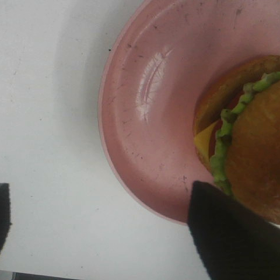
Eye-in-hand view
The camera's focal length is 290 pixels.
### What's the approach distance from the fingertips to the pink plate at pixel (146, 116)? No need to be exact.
5 inches

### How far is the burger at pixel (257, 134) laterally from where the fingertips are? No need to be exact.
right by 4 inches

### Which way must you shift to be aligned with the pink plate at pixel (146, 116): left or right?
right

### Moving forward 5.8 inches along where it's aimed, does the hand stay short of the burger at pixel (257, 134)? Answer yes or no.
no

